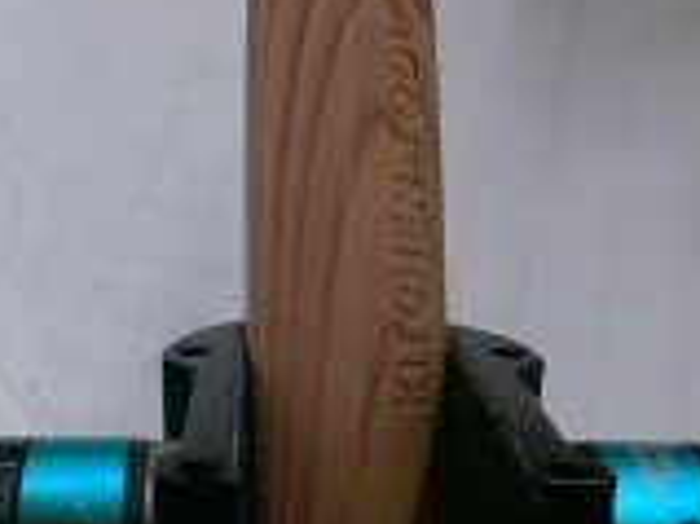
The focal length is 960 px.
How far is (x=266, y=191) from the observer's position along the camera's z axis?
0.314 ft

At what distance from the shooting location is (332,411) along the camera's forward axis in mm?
91

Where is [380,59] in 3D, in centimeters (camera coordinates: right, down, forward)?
(0.3, -1.9, 9.6)

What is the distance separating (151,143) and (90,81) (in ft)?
0.124

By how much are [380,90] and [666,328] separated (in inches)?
8.11

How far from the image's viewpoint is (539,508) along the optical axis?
7.4cm

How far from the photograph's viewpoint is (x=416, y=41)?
0.319ft

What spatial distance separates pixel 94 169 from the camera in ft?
1.012

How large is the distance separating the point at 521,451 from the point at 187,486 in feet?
0.090

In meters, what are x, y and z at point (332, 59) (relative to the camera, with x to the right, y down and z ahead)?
(-0.002, -0.019, 0.095)

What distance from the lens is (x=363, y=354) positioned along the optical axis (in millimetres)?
92

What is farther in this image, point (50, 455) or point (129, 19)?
point (129, 19)

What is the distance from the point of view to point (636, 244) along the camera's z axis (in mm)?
297

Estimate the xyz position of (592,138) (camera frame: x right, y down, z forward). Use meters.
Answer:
(0.076, -0.039, 0.322)

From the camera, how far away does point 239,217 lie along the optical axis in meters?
0.298

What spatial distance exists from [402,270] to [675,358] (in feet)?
0.654

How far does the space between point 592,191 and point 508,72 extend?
0.057 metres

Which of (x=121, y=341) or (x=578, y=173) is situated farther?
(x=578, y=173)

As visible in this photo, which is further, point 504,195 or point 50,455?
point 504,195

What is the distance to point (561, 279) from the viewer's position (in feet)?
0.944

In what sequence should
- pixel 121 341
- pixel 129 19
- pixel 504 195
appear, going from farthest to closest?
pixel 129 19
pixel 504 195
pixel 121 341

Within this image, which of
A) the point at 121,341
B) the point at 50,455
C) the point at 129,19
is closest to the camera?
the point at 50,455
